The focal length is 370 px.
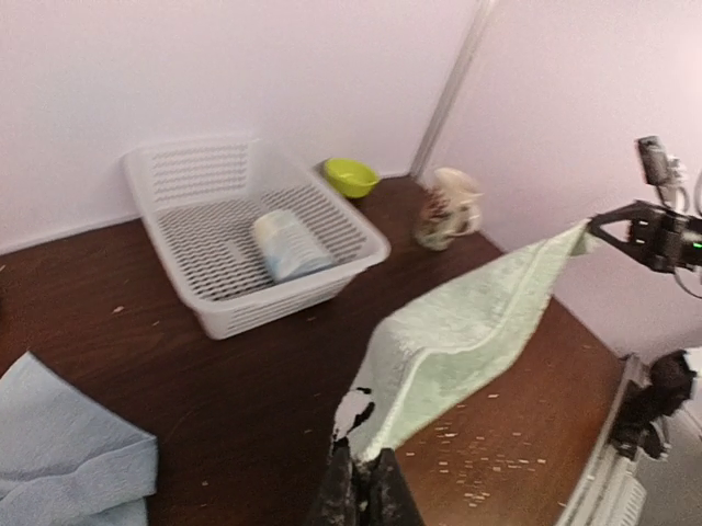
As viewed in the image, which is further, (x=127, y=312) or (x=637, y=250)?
(x=127, y=312)

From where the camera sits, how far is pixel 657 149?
0.963ft

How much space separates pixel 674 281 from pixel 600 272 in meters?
0.171

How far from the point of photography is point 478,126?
82.9cm

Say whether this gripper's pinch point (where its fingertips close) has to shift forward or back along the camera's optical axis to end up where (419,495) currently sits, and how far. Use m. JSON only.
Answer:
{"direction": "forward", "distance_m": 0.248}

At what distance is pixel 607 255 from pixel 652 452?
0.414 meters

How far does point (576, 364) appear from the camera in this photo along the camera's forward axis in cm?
58.3

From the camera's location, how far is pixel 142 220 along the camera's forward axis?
513mm

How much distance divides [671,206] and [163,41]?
67.7 cm

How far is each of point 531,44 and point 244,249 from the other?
0.748 meters

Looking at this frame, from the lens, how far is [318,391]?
1.334 feet

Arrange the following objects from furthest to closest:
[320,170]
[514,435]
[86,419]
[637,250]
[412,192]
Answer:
[412,192] → [320,170] → [514,435] → [637,250] → [86,419]

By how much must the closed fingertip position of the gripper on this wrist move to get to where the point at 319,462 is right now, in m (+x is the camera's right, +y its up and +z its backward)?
(-0.043, -0.139, -0.248)

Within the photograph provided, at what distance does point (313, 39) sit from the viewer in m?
0.543

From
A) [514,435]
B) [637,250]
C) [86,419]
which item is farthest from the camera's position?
[514,435]

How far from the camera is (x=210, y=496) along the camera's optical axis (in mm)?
279

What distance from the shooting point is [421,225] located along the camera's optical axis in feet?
2.277

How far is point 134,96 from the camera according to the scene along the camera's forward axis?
0.418 meters

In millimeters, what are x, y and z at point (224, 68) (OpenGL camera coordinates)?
(-210, 317, -483)

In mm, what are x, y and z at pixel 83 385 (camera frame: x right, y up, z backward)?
(-294, -118, -305)

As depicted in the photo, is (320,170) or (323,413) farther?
(320,170)

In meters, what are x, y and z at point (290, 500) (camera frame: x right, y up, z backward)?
(-0.067, -0.215, -0.302)

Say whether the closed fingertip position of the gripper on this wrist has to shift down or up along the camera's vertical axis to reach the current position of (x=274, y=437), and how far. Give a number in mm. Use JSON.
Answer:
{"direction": "down", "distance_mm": 115}

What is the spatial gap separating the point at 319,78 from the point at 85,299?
531 mm

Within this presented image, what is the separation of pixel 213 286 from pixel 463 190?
466 mm

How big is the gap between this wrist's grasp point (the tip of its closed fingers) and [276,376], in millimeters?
330

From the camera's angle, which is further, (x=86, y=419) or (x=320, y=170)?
(x=320, y=170)
